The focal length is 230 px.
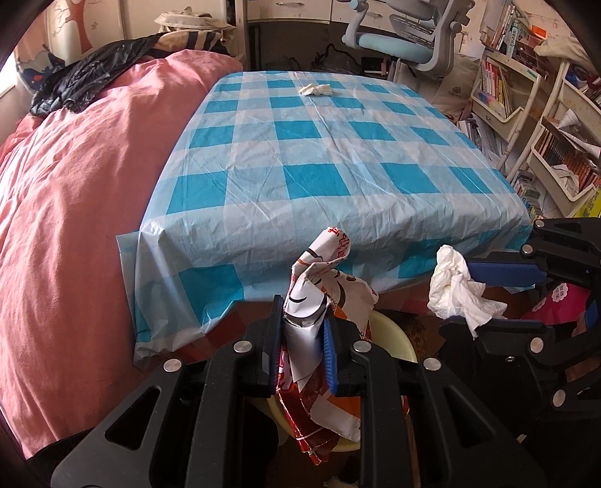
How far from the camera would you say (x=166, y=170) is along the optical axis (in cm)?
22.1

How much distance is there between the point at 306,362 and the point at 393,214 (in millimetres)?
148

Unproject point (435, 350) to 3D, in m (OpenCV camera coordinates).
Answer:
(0.345, 0.267, 0.466)

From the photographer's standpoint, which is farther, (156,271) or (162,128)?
(162,128)

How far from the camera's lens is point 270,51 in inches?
47.96

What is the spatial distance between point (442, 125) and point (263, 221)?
0.403 m

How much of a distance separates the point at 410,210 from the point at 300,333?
15.6 centimetres

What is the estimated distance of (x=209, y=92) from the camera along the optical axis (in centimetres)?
38.0

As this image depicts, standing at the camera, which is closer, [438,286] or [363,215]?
[438,286]

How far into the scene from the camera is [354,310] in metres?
0.150

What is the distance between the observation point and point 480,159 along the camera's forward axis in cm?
27.9

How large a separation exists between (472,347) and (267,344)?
88mm

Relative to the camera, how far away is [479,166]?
266 millimetres

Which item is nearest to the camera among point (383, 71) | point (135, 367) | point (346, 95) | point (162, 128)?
point (135, 367)

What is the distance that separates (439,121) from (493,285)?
0.409m

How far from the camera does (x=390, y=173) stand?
230 mm

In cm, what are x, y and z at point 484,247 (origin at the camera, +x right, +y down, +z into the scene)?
(23.8, 0.5, 22.8)

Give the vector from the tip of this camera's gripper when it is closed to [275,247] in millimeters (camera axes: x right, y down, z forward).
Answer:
(-19, -32, 56)

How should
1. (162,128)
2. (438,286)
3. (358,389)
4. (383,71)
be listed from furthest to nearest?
(383,71) → (162,128) → (438,286) → (358,389)

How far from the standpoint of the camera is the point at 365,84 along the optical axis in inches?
17.24

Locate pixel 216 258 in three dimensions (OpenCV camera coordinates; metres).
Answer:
(-0.070, 0.012, 0.188)

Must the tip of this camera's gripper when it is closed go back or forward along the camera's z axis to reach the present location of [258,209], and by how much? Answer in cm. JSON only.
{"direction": "forward", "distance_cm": 5.5}

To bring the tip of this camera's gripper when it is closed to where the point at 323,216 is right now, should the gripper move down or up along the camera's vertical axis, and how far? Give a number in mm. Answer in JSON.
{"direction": "up", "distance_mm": 58}

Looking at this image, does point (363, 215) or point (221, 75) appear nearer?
point (363, 215)

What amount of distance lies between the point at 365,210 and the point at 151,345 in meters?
0.230

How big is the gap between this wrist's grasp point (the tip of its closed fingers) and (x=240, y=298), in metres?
0.093

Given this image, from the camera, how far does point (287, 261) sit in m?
0.198
